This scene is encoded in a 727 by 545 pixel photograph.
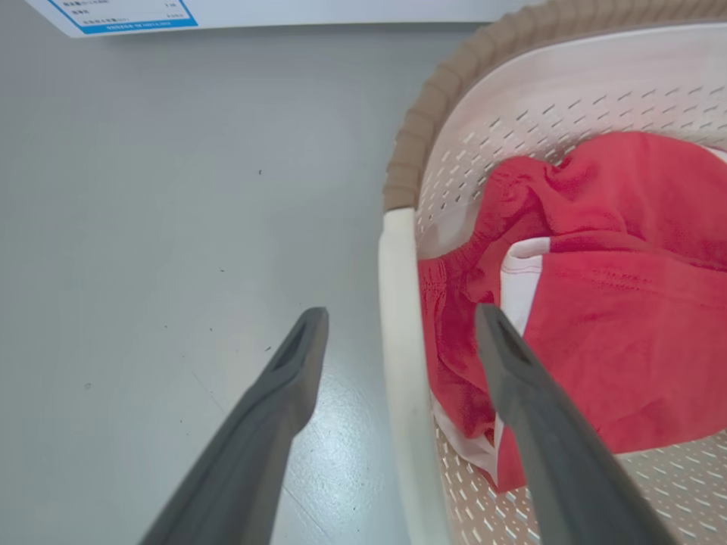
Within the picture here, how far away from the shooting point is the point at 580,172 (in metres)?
0.176

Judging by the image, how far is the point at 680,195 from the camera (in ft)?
0.563

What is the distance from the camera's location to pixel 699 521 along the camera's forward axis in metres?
0.176

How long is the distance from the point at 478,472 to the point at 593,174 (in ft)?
0.574

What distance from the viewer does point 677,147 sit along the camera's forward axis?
16.9 centimetres

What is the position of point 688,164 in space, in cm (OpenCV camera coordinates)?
(16.7, -5.6, 16.9)

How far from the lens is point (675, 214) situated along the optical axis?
6.79 inches

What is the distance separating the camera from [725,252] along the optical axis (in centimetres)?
16.9

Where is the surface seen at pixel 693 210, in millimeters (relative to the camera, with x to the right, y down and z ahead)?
(171, -32, 171)

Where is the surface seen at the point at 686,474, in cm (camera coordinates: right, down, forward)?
(19.7, 12.5, 20.3)

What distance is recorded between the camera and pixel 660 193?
17.2 cm

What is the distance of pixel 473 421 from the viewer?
201mm

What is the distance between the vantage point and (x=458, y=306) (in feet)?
0.738
